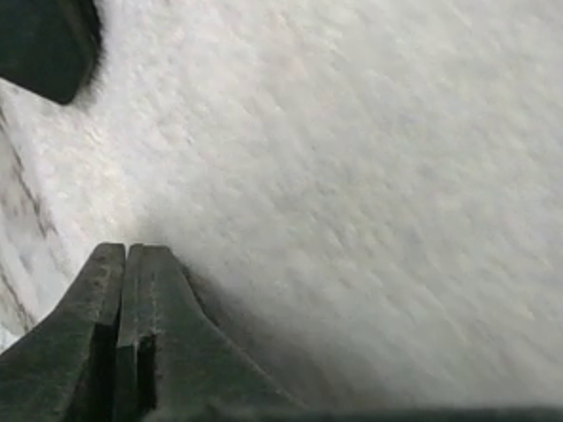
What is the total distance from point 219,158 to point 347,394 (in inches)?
1.65

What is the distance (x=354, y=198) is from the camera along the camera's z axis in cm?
11.8

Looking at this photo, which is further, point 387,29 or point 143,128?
point 143,128

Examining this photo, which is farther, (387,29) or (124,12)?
(124,12)

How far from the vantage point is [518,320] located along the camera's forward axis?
0.340 ft

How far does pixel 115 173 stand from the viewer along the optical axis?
15.7 cm

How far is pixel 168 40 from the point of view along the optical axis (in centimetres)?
14.0

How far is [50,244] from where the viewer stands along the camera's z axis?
183mm

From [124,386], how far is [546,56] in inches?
2.36

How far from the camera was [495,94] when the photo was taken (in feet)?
0.336

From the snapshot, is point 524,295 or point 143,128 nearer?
point 524,295

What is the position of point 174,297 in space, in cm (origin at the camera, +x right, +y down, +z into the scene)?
(-1.5, 1.2, 11.2)

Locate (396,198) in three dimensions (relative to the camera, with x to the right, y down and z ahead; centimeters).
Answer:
(1.5, -0.2, 11.4)

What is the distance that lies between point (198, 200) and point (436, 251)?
0.045 meters

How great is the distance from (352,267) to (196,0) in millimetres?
51

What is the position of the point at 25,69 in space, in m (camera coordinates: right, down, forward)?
(-0.049, -0.027, 0.150)

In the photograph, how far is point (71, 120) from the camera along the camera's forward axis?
6.52 inches

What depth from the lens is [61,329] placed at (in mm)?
99

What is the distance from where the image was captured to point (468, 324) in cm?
10.8

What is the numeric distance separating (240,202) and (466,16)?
0.047m
